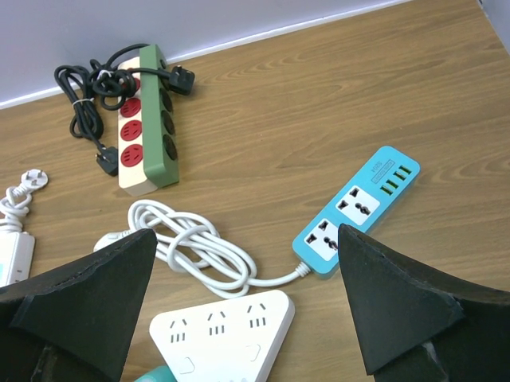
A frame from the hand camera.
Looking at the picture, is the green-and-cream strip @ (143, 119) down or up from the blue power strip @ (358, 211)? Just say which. up
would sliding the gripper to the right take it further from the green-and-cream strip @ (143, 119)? yes
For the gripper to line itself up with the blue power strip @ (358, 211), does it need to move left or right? right
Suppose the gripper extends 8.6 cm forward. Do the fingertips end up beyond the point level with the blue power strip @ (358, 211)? no
